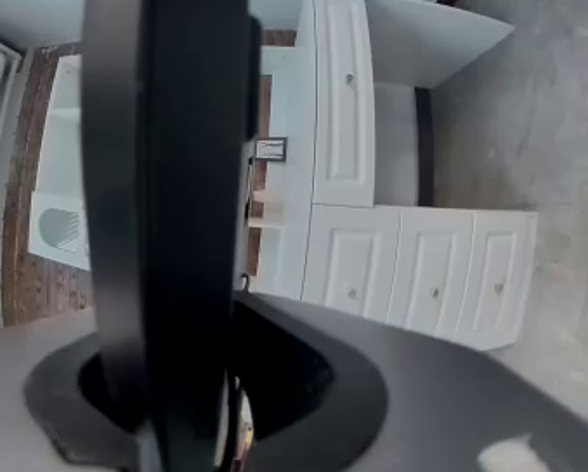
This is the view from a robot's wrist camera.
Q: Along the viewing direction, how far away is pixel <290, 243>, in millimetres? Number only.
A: 798
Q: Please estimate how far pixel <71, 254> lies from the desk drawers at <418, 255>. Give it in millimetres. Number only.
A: 1229
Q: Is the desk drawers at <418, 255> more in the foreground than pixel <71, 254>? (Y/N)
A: Y
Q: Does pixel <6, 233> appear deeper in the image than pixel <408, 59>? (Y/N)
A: Y
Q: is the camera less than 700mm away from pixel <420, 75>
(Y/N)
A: N
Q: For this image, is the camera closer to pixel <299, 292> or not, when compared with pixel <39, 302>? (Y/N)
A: Y
